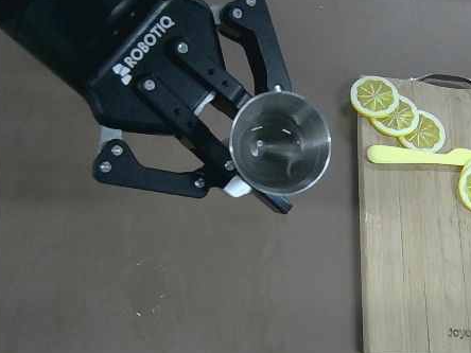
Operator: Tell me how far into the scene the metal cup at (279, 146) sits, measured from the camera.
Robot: The camera is 26.1 centimeters from the metal cup at (279, 146).
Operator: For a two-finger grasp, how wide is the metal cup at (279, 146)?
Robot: Best guess: 5.0 centimeters.
